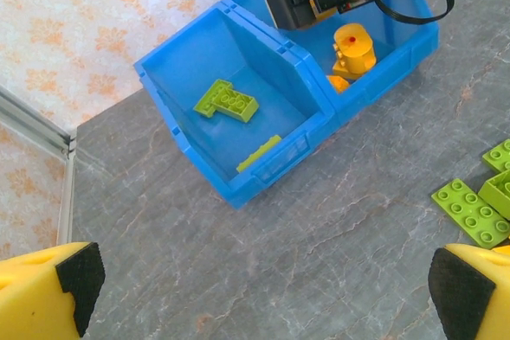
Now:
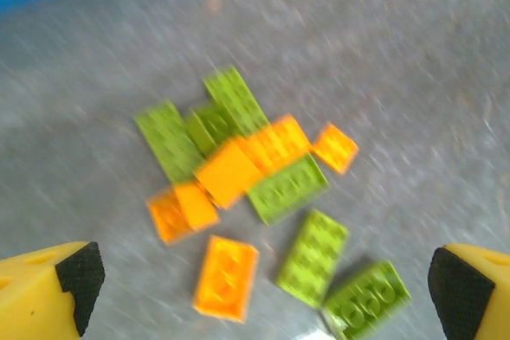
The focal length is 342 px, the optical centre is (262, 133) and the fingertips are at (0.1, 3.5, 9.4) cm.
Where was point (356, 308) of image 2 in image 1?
out of view
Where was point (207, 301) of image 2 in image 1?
out of view
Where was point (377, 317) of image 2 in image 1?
out of view
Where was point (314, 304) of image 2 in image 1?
out of view
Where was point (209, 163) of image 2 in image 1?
out of view
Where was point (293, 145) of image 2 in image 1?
out of view
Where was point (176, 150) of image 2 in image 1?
[477, 217]
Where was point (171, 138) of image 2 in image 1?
[469, 208]
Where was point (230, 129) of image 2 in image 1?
out of view
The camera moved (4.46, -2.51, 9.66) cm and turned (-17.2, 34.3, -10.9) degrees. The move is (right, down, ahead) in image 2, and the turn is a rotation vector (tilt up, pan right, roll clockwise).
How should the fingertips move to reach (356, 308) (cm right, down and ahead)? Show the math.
In image 1: out of view, so can't triangulate
Depth ~ 25.1 cm
Right of the camera ~ 7.0 cm
Down from the camera ~ 13.0 cm
Offset = (right, down, depth) - fingertips = (7.0, 13.0, 25.1) - (0.1, 3.5, 9.4) = (6.9, 9.5, 15.7) cm
If I closed now, would that point be between the fingertips? no
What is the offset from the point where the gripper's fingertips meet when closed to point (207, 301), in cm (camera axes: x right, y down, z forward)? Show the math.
In image 1: out of view, so can't triangulate
Depth ~ 22.7 cm
Right of the camera ~ -3.7 cm
Down from the camera ~ 11.3 cm
Offset = (right, down, depth) - fingertips = (-3.7, 11.3, 22.7) - (0.1, 3.5, 9.4) = (-3.8, 7.8, 13.3) cm
If I closed now, would that point be between the fingertips? no
